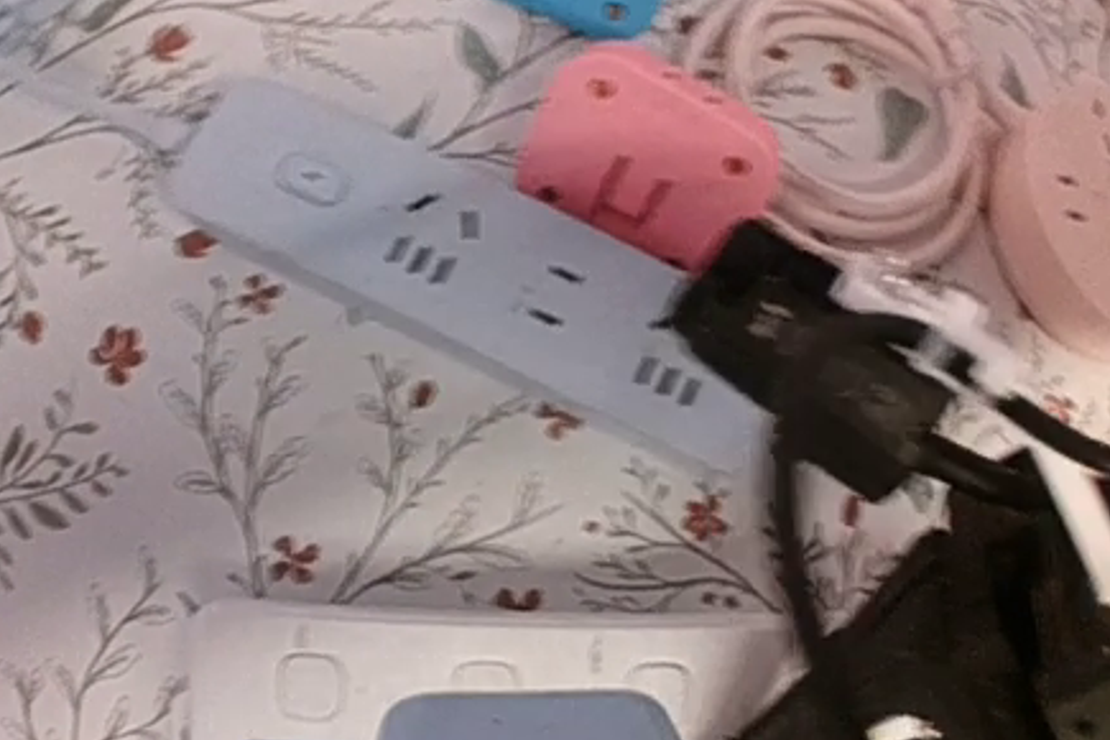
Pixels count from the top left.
Someone named the side of the pink socket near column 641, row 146 that the white power strip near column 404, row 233 is on and got it wrong. Which side did they name, left or right?
A: right
B: left
Answer:
A: right
To narrow the gap between the white power strip and the pink socket by nudging only the pink socket, which side of the pink socket do you touch, left or right, in the camera's view?
A: right
B: left
Answer:
A: right
